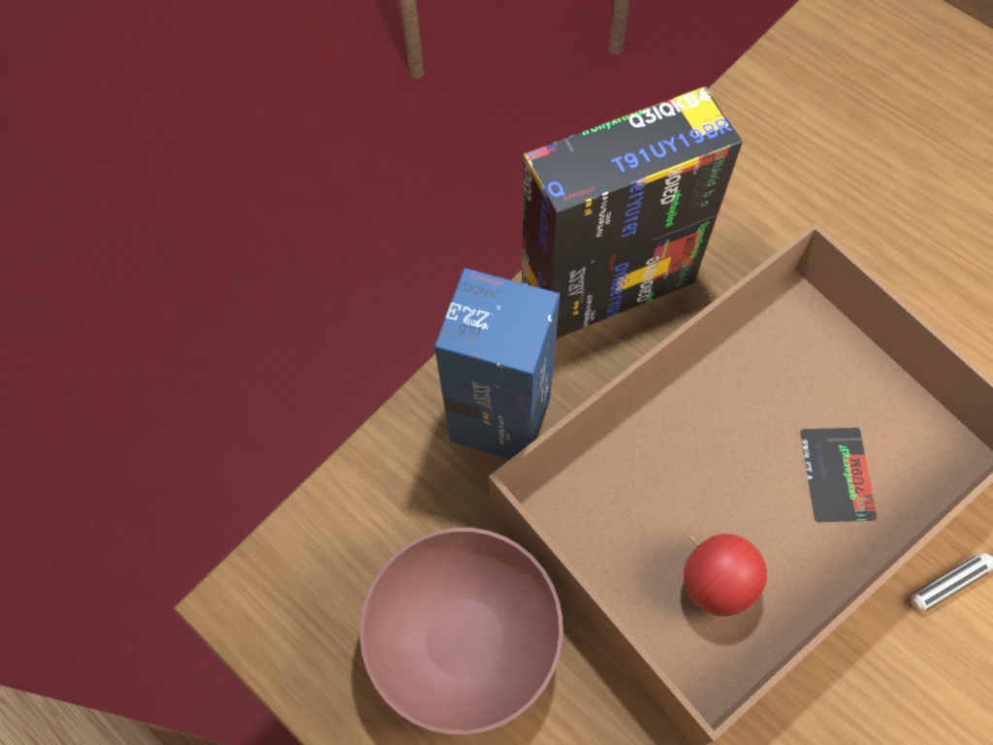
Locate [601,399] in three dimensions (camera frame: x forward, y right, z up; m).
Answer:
(0.837, 0.089, -0.023)

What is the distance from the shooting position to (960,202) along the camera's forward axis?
38.99 inches

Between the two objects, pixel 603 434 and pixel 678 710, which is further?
pixel 603 434

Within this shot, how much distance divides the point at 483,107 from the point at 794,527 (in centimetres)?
118.8

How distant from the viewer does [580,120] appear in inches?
71.22

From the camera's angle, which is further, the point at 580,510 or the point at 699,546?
the point at 580,510

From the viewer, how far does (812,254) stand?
3.019 feet

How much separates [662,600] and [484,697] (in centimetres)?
16.9

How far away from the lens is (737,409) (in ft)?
2.95

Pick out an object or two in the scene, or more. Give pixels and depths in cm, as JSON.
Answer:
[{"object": "card", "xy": [838, 474], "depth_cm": 87.1}, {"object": "screwdriver", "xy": [952, 582], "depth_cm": 81.9}]

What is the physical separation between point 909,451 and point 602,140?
0.40m

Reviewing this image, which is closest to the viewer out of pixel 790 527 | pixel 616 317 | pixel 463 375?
pixel 463 375

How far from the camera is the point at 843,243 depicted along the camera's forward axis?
0.97 metres

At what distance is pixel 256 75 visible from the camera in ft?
6.11

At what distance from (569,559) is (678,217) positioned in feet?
0.99

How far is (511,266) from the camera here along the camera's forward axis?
1685mm

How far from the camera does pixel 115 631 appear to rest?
1.44m

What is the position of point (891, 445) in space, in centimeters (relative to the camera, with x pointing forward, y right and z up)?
(88.3, 35.3, -6.5)
